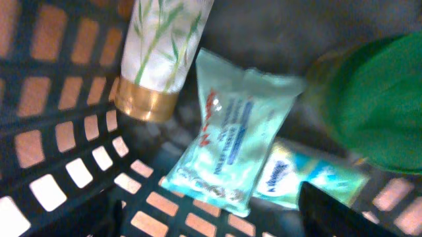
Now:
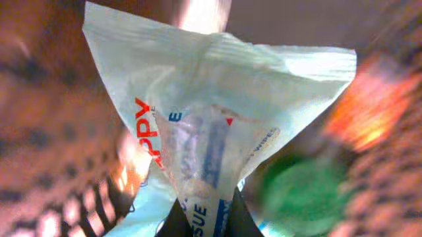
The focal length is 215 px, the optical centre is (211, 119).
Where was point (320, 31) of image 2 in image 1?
out of view
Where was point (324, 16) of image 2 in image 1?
out of view
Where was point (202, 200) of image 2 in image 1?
moved
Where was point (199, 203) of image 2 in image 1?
moved
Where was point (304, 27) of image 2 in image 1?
out of view
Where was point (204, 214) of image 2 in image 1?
on the gripper
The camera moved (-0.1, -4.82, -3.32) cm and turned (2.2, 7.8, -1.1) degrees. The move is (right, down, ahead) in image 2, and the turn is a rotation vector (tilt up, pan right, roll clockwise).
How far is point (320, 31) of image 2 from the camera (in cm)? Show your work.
Same point in image 1: out of view, so can't triangulate
Estimated depth ≈ 20.1 cm
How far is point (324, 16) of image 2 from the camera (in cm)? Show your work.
Same point in image 1: out of view, so can't triangulate
Estimated depth ≈ 19.8 cm
